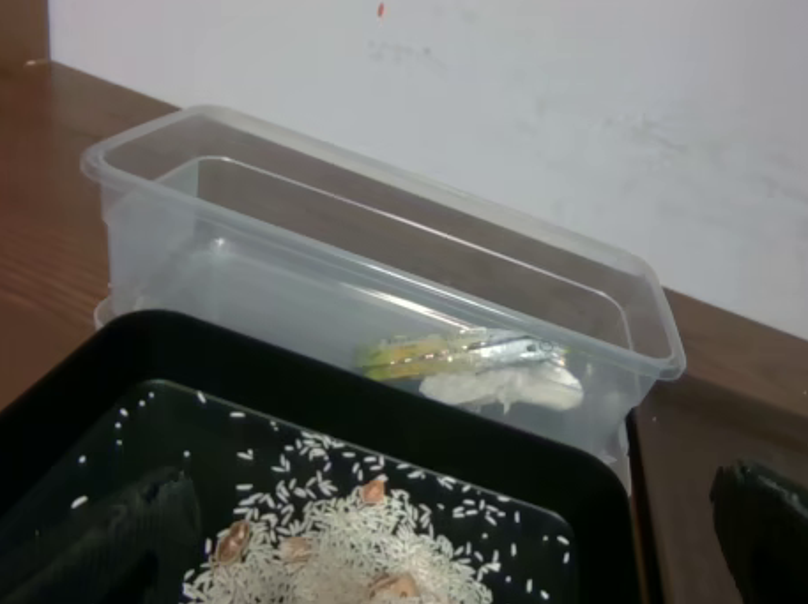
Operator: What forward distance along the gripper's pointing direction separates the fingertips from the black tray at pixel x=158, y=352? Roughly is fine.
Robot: Still 18 cm.
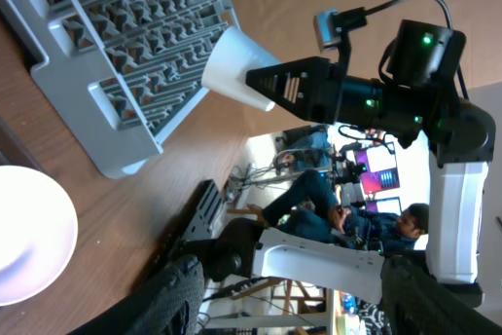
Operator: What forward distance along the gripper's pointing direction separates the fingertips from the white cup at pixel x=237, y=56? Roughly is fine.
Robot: Still 28 cm.
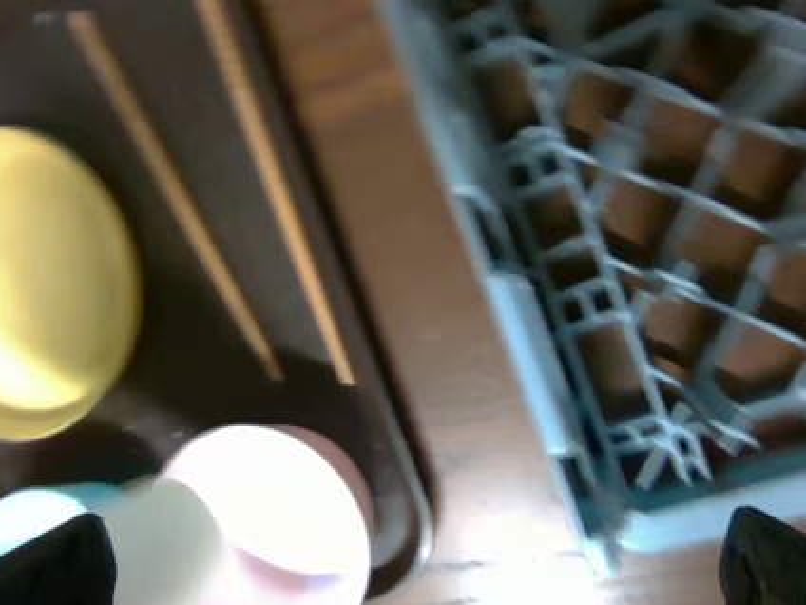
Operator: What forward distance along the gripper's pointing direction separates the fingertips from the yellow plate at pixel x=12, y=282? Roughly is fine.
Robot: Still 29 cm.
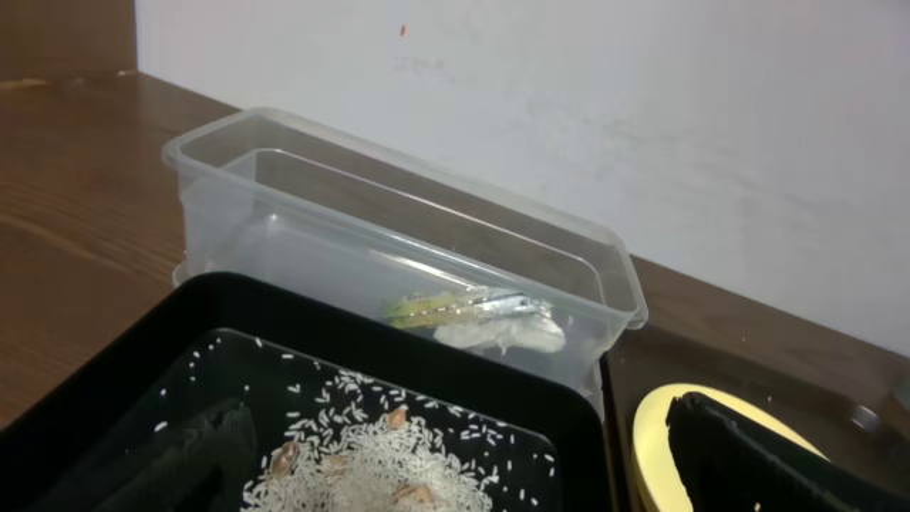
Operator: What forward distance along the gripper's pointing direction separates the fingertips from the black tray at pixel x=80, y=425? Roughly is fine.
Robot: Still 8 cm.
